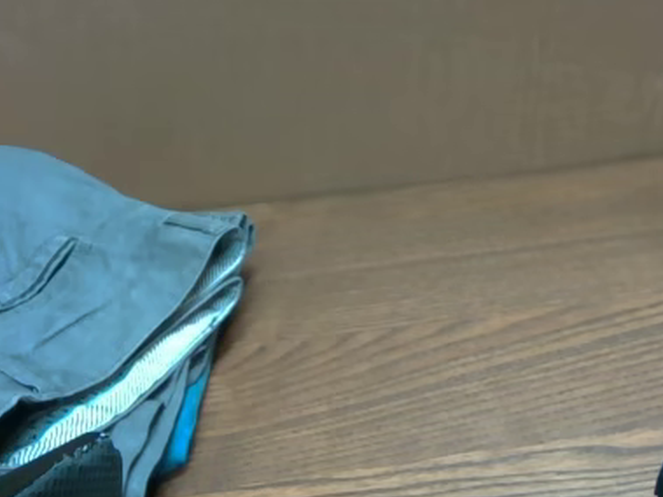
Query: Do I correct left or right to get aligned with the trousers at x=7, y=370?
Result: Left.
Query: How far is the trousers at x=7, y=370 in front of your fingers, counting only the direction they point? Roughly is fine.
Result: Roughly 15 cm.
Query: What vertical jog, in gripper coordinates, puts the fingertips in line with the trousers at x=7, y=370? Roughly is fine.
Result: Down: 9 cm.
